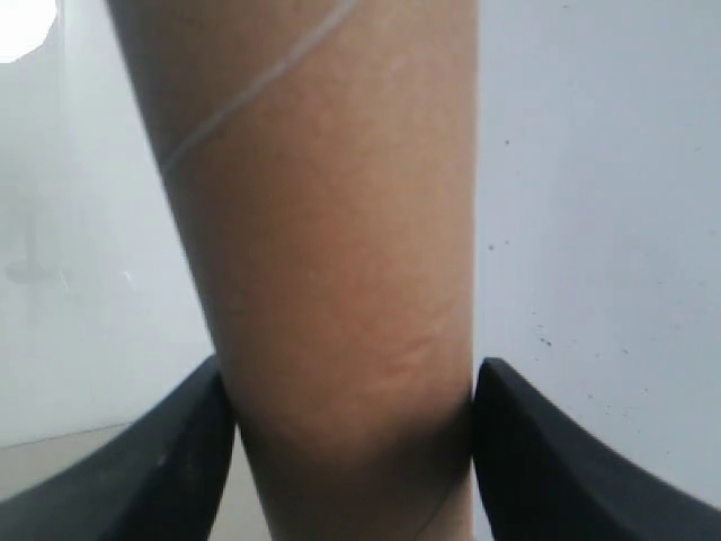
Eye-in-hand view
Next, the distance between the empty cardboard tube @ column 327, row 202 and the spot at pixel column 183, row 205. A rough figure will do. Say it as you would aloud.
Answer: Two centimetres.
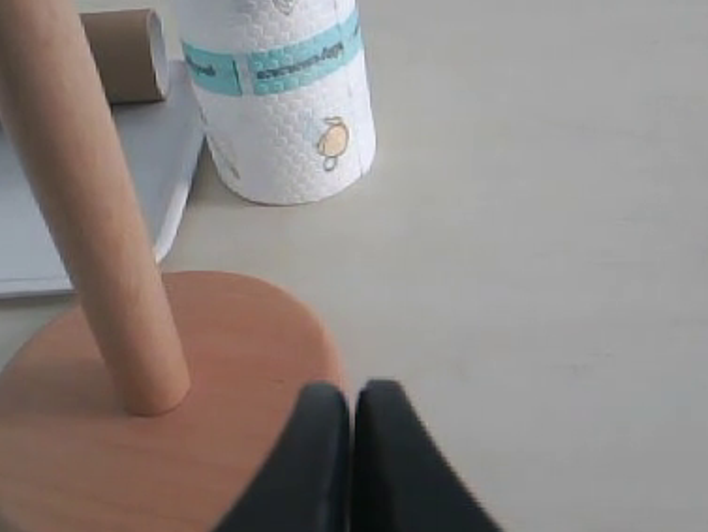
Next, the distance between the spot at pixel column 233, row 378 and the spot at pixel column 241, row 153. A rough figure will do. Say it as you would aloud.
Answer: Thirteen centimetres.
